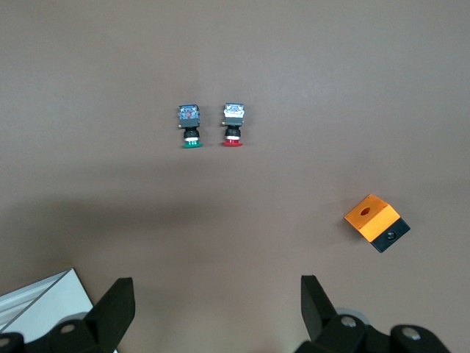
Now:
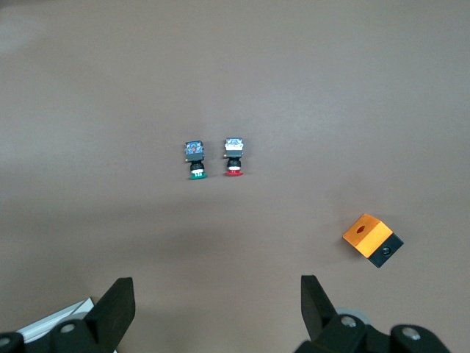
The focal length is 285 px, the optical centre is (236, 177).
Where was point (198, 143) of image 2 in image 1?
[194, 107]
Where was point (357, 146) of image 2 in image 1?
[370, 121]
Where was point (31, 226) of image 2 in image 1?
[6, 190]
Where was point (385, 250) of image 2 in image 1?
[389, 235]
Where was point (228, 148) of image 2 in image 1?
[227, 114]
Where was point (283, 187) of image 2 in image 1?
[285, 162]
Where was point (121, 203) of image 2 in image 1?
[106, 170]
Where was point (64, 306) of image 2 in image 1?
[45, 276]
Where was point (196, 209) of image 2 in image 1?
[189, 181]
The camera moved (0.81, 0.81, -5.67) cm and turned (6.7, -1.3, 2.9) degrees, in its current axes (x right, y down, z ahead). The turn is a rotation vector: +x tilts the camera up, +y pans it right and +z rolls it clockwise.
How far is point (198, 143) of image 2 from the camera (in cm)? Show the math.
Match in image 1: (194, 107)
Lens distortion: small
Without the rotation = (194, 107) rotated by (-6.7, 1.3, -2.9) degrees = (199, 144)
Disparity in x = 199 - 198 = 1 px, too small to triangulate
Depth: about 59.1 cm
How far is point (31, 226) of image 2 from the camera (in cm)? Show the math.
Match in image 1: (6, 190)
Lens distortion: small
Without the rotation = (6, 190) rotated by (-6.7, 1.3, -2.9) degrees = (15, 235)
Disparity in x = 15 - 31 = -16 px
Pixels from centre = 15 - 236 = -221 px
Depth = (focal length * move right - pixels from centre * move ahead) / disparity = (285 * 0.81 - (-221) * (-5.67)) / (-16) = (230.85 - 1253.07) / (-16) = -1022.22 / (-16) = 63.9 cm
